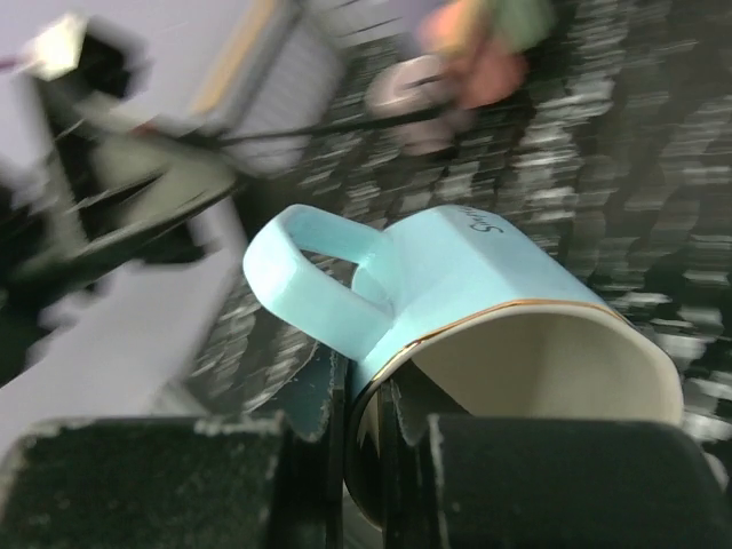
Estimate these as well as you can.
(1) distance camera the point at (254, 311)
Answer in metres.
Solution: approximately 0.736 metres
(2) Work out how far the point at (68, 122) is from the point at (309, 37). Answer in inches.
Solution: approximately 28.8 inches
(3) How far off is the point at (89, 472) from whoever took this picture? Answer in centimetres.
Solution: approximately 3.2 centimetres
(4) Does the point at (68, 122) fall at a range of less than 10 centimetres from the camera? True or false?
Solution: false
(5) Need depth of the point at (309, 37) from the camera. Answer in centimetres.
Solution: approximately 83.4 centimetres
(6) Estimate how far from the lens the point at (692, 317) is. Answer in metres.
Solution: approximately 0.358 metres
